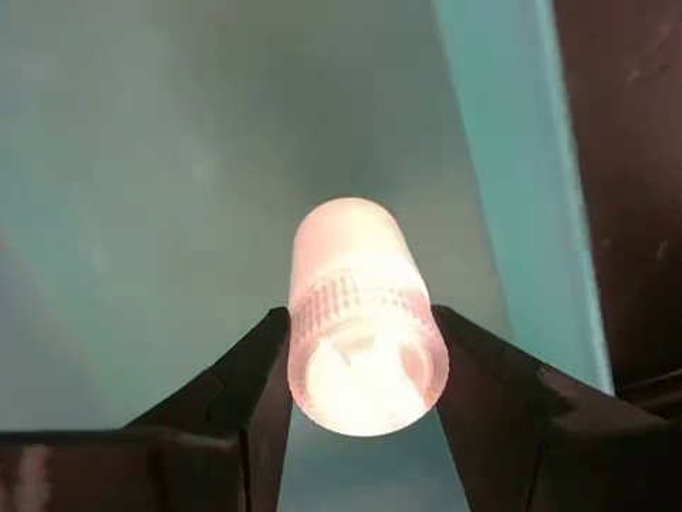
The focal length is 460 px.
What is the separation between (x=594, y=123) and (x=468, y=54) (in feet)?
0.148

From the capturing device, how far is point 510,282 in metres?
0.166

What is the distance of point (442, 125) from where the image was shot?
14.7 centimetres

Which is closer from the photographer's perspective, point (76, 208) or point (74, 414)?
point (76, 208)

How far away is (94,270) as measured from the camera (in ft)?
0.580

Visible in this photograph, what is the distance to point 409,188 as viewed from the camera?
0.155 m

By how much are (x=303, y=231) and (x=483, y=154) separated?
64 millimetres

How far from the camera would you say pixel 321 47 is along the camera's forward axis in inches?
5.51

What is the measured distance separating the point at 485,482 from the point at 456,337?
0.025 meters

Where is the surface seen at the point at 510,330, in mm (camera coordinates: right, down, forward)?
(62, 27, 173)

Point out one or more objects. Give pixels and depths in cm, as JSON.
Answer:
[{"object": "white cap", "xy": [361, 290], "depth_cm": 9.6}]

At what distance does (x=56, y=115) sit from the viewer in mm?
153

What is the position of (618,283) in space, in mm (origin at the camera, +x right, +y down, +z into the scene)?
(97, 10, 164)

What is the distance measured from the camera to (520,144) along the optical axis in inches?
5.80

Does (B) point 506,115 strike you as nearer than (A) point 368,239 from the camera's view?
No

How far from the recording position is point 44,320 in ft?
0.610

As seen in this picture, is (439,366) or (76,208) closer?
(439,366)

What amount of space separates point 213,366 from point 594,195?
135 millimetres
